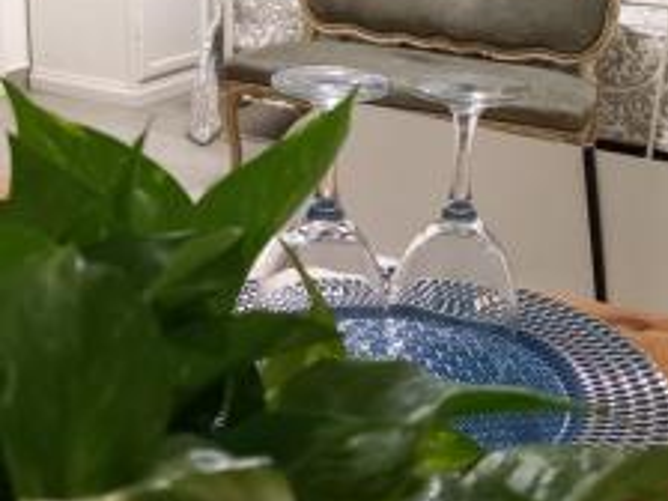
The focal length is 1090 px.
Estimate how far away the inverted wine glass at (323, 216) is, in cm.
100.8
